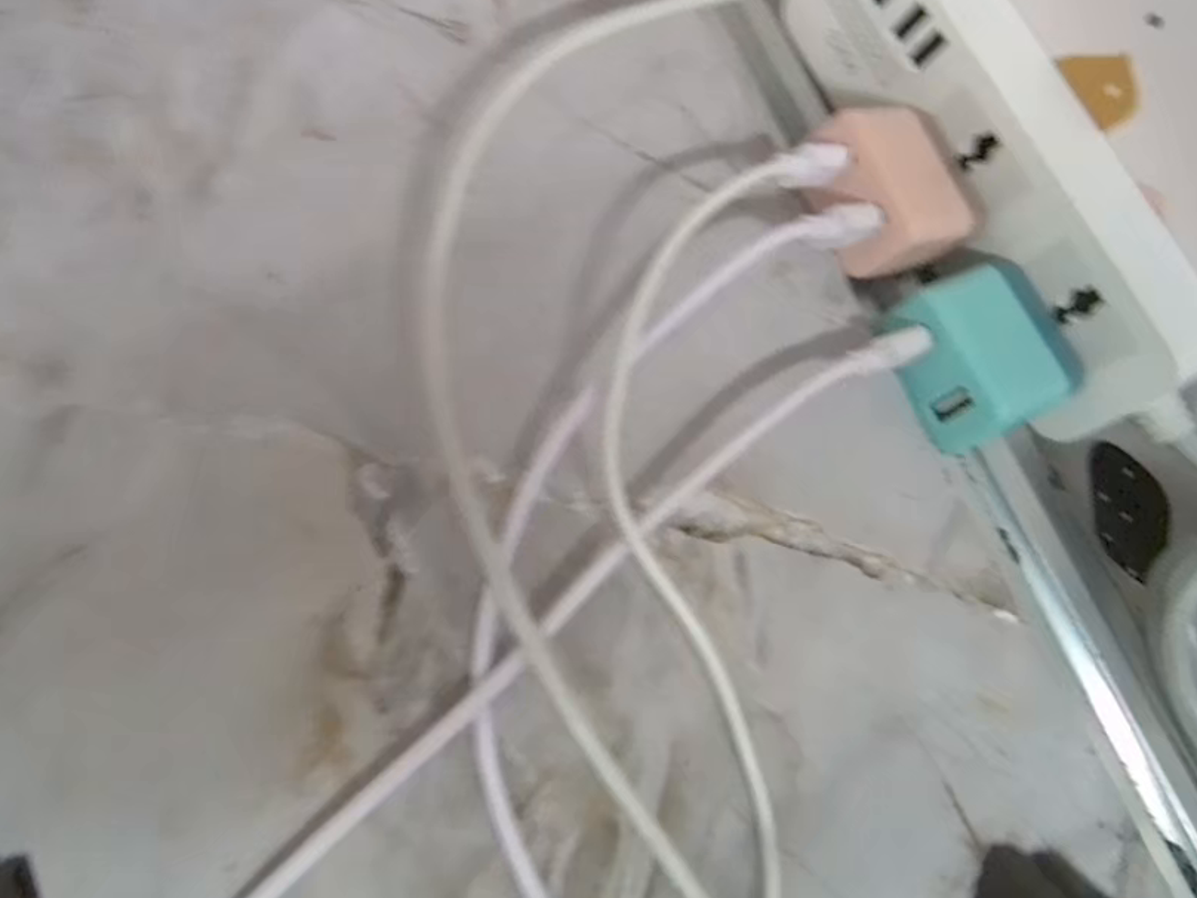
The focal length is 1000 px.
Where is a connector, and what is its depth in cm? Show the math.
Location: (997, 369)
Edge pixels: (907, 393), (1047, 314)
Apparent span = sqrt((1047 - 907)^2 + (393 - 314)^2) = 161 px
Actual span ≈ 4.6 cm
Depth = focal length * actual span / apparent span = 1000 * 4.6 / 161 = 28.6 cm
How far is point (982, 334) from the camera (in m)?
0.267
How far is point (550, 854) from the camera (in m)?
0.207
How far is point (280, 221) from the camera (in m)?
0.237
